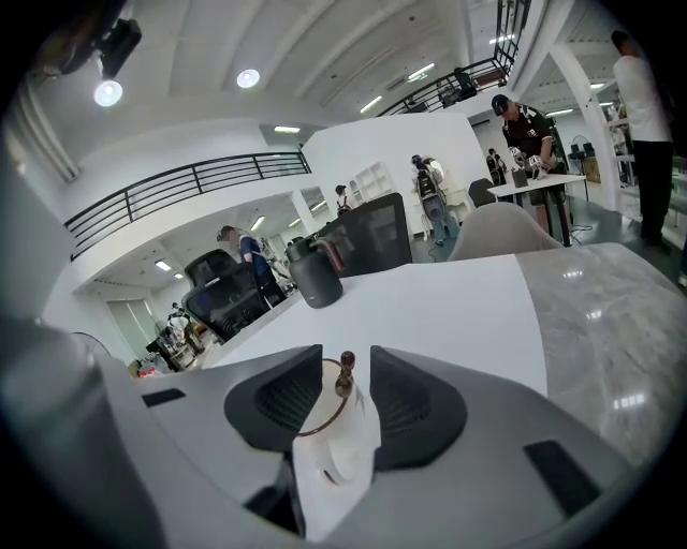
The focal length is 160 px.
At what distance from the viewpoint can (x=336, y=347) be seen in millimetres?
301

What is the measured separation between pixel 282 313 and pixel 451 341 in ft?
1.908

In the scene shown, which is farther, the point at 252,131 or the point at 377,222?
the point at 252,131

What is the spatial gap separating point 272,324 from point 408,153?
3.563 metres

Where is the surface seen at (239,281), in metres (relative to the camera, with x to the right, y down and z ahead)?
(-0.644, 0.061, 0.891)

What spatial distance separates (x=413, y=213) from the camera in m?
3.170

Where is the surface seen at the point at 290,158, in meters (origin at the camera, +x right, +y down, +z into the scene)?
(-1.574, -3.260, 3.972)

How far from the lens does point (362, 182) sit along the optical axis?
11.171 feet

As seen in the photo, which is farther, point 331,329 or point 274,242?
point 274,242

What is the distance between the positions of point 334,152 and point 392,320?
14.093 feet

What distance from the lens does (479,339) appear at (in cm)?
17.4

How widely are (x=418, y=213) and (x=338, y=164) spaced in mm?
2197

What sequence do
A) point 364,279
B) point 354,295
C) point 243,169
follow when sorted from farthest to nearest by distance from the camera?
point 243,169, point 364,279, point 354,295

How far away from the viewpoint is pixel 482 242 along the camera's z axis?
50.8cm

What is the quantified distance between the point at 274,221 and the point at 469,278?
19.270ft

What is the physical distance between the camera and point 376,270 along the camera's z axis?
1.955 ft

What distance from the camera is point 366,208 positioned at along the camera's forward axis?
0.600 meters

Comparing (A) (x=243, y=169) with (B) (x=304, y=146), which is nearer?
(A) (x=243, y=169)

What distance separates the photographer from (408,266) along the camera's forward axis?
497 millimetres

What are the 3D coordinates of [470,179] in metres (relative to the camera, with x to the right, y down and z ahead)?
(2.257, -1.660, 2.259)

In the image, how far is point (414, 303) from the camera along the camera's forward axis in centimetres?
31.9

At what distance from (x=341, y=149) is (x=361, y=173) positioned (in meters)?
0.775

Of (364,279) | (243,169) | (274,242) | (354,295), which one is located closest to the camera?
(354,295)
